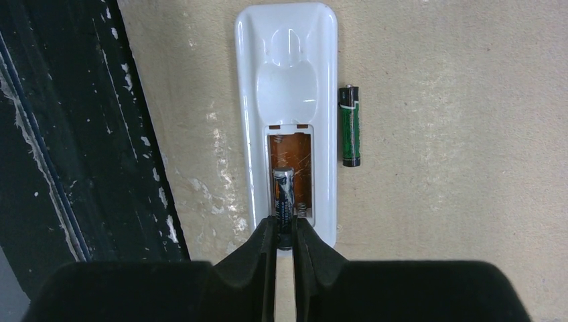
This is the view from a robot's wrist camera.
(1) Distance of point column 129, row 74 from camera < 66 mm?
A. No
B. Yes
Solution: A.
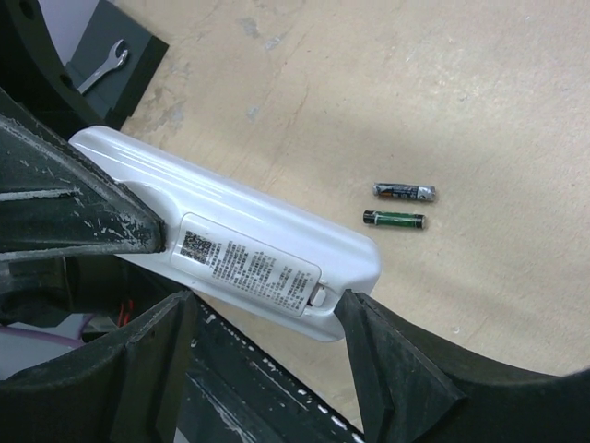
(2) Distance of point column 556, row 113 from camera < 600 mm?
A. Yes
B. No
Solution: A.
